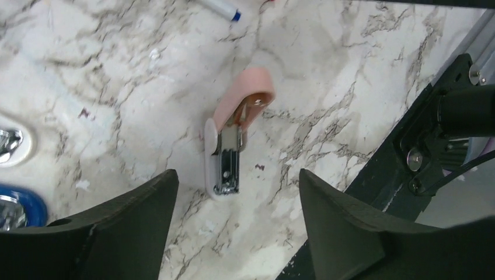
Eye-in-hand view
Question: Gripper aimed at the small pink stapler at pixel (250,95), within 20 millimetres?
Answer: no

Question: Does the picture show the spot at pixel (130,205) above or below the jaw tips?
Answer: below

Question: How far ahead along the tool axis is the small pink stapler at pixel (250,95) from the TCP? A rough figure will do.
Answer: ~0.03 metres

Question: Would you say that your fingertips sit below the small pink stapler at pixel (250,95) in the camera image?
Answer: yes

